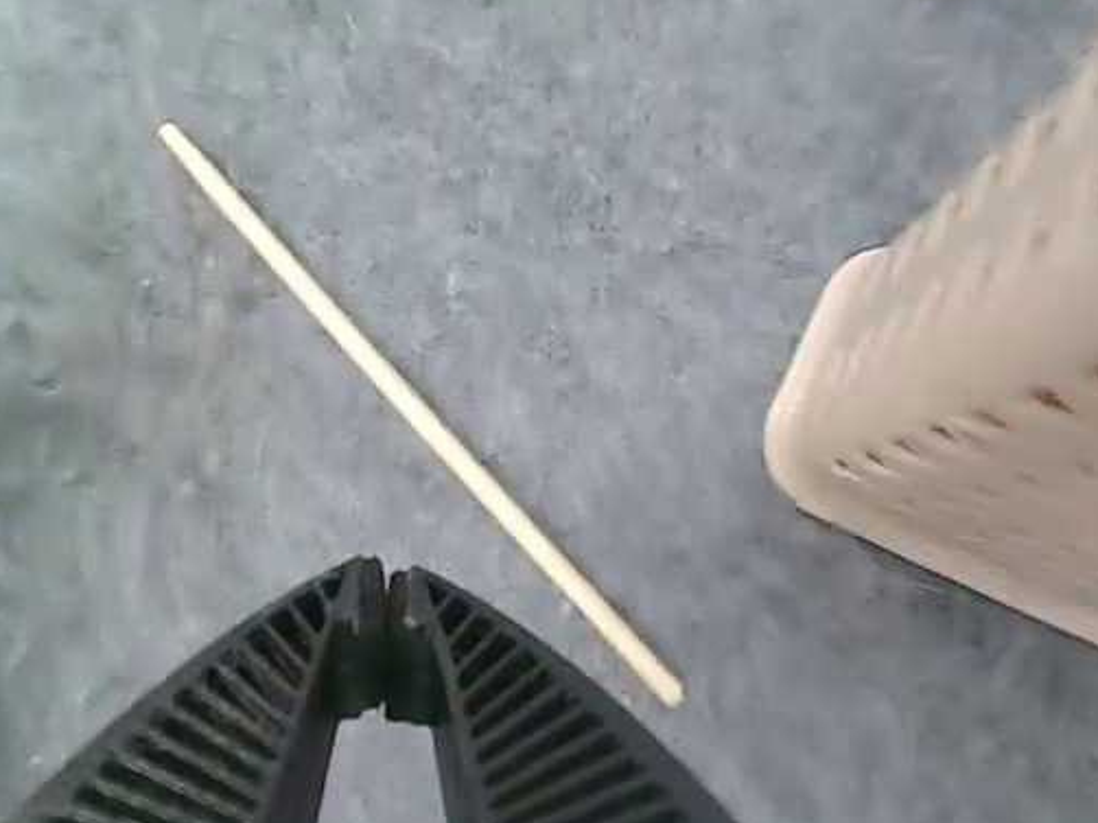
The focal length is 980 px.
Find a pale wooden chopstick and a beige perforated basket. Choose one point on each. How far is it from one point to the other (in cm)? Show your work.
Pale wooden chopstick: at (414, 410), depth: about 25.0 cm
Beige perforated basket: at (994, 410), depth: about 14.9 cm
Difference across the image: about 9.2 cm
Depth difference = 25.0 - 14.9 = 10.1 cm
Straight-line distance = sqrt(difference across the image^2 + depth difference^2) = sqrt(9.2^2 + 10.1^2) = 13.7 cm
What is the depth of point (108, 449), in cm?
24.8
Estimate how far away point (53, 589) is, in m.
0.243
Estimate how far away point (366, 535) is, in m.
0.245
